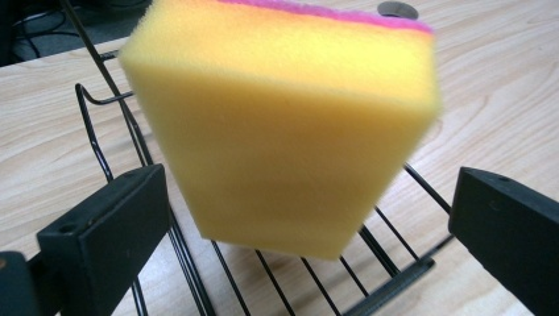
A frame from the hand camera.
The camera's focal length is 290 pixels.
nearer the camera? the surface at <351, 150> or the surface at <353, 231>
surface at <351, 150>
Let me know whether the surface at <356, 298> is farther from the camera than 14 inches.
no
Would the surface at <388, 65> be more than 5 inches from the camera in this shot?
no
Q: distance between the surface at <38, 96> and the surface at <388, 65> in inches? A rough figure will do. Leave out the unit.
12
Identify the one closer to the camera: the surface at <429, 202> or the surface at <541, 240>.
surface at <541, 240>
